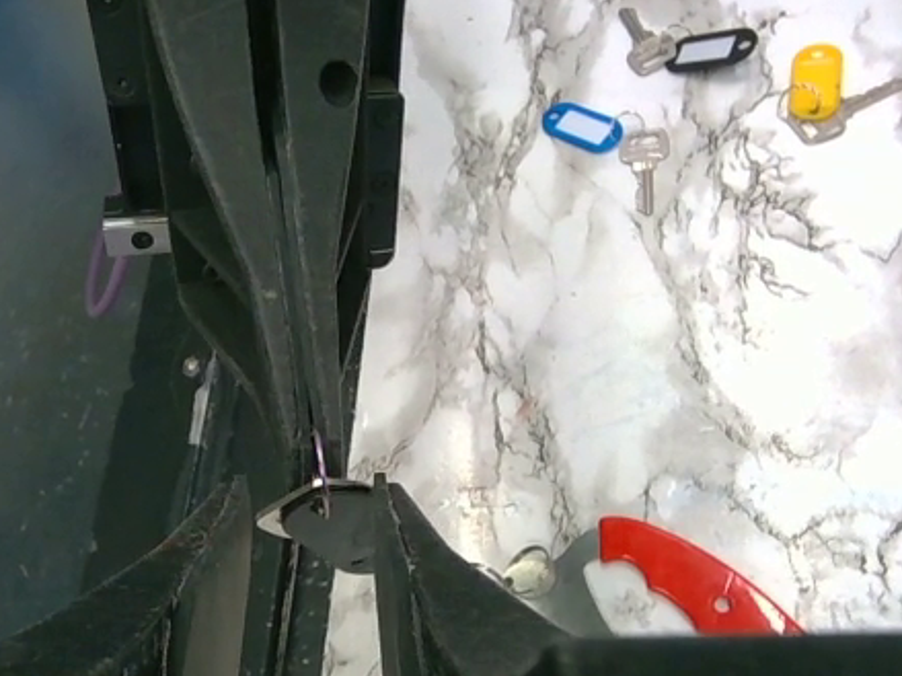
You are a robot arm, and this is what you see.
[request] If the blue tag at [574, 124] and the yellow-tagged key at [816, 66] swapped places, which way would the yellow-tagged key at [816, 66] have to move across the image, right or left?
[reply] left
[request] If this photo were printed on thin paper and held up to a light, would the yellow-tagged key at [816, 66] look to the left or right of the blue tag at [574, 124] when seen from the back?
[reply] left
